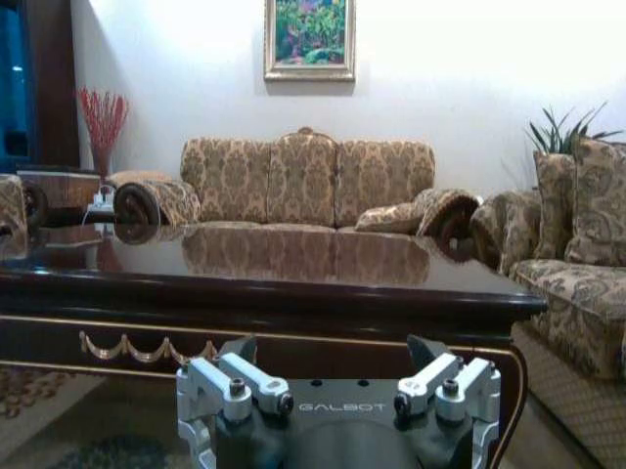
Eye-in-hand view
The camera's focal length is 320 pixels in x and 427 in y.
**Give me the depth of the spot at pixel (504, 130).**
103.6 in

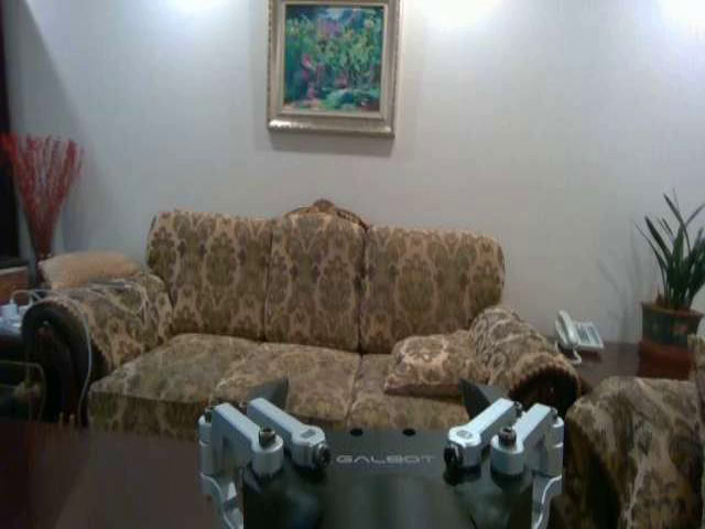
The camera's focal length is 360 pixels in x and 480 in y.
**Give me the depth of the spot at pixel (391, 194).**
86.4 in

